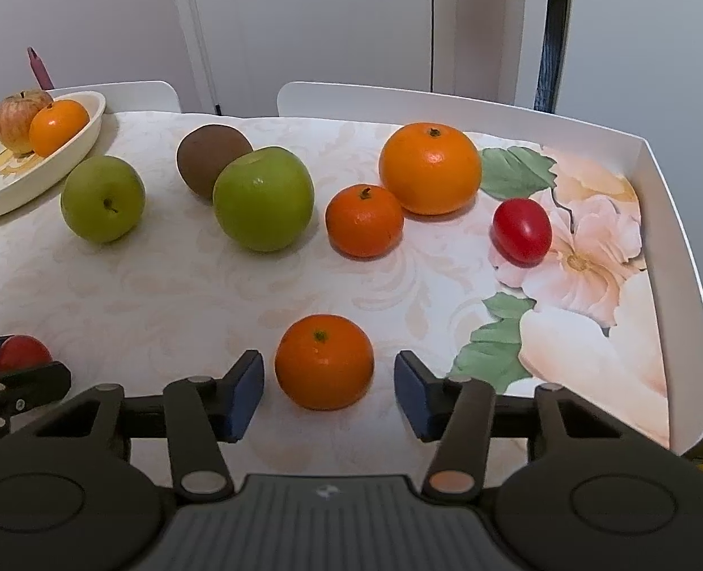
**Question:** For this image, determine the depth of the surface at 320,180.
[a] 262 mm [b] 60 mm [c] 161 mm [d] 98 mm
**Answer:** [a] 262 mm

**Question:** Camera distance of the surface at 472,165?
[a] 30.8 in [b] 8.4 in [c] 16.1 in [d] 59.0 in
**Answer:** [b] 8.4 in

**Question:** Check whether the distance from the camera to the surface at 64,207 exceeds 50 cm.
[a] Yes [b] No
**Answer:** [b] No

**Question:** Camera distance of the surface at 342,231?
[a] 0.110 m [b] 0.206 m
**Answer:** [b] 0.206 m

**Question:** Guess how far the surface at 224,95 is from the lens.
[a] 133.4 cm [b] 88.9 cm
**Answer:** [a] 133.4 cm

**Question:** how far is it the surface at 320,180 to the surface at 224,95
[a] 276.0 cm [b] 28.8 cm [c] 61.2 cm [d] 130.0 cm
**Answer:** [d] 130.0 cm

